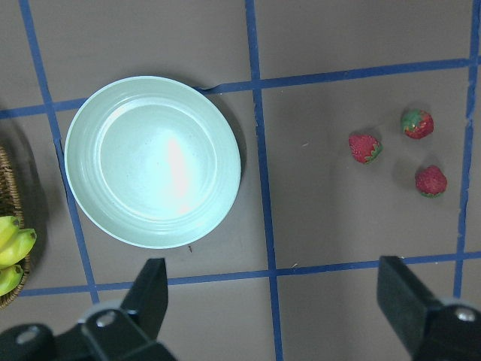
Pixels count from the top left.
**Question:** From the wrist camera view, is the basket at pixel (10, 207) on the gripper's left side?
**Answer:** Yes.

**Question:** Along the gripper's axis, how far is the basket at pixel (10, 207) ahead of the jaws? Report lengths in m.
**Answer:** 0.242

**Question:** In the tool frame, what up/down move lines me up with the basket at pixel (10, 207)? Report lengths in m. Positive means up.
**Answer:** -0.046

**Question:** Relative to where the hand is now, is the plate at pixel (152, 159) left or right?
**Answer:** left

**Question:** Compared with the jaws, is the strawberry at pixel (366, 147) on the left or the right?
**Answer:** right

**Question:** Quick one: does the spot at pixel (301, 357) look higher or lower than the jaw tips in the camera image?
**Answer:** Lower.

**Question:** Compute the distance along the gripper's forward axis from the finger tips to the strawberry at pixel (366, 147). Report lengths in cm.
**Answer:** 23.6

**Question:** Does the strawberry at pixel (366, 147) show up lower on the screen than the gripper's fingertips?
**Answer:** No.

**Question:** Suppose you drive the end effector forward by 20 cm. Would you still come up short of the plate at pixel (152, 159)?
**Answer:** Yes.

